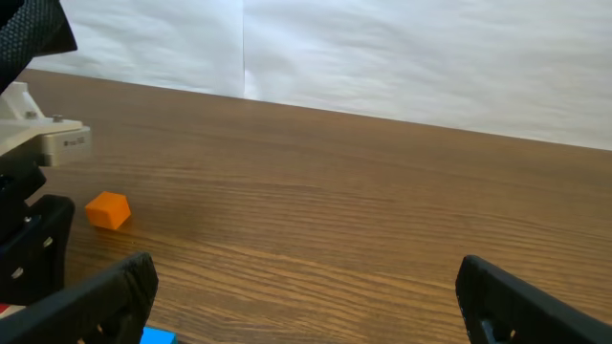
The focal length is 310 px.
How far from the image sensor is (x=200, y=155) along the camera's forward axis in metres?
0.460

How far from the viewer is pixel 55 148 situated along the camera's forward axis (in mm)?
214

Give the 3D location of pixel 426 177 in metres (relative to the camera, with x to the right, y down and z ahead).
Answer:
(0.178, 0.003, 0.459)

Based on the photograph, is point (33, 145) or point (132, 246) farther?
point (132, 246)

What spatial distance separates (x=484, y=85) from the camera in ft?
1.844

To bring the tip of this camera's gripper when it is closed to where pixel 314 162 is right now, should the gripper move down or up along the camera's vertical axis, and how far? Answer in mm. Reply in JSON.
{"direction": "up", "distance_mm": 49}

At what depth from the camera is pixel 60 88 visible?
2.024ft

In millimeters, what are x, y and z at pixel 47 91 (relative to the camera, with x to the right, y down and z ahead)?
(-499, -164, 603)

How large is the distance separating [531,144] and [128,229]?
670 mm

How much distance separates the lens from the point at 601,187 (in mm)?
473

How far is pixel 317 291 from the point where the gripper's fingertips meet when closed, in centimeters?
19.9

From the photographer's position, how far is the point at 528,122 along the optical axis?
585 millimetres

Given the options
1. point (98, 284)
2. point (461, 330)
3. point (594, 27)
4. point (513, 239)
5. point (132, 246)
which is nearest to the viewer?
point (98, 284)

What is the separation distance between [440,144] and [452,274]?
0.296m

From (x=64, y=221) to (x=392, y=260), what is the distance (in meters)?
0.280

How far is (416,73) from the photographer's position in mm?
570

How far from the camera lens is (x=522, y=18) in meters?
0.498

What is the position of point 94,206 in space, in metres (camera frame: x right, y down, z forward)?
(-0.216, 0.032, 0.319)

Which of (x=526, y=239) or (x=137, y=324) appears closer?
(x=137, y=324)

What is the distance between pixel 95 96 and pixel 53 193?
1.028 feet

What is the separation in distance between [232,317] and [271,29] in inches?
19.42

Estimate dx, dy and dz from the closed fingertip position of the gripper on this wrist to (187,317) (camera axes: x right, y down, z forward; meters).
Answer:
(-0.094, 0.084, 0.152)

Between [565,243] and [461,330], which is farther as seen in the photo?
[565,243]

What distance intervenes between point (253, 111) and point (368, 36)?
24.8 centimetres

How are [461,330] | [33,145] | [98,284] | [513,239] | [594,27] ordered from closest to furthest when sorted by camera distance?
[98,284] < [33,145] < [461,330] < [513,239] < [594,27]

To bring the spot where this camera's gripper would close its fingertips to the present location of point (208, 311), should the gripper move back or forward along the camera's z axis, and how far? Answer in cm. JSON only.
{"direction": "forward", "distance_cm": 15.8}

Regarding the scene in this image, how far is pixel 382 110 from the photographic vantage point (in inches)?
24.36
